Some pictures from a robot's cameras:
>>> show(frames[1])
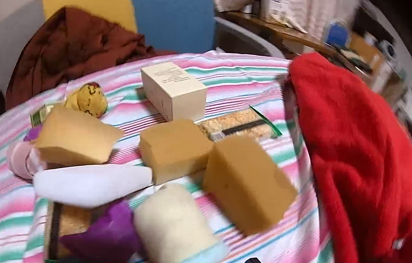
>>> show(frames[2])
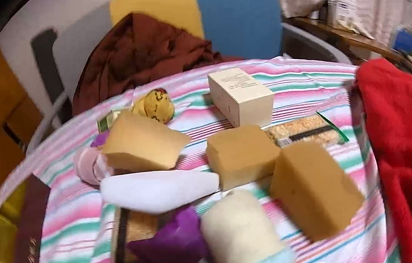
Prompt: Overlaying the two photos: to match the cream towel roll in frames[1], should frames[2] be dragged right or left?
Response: left

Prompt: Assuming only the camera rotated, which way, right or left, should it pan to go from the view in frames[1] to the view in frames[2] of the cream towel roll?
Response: left

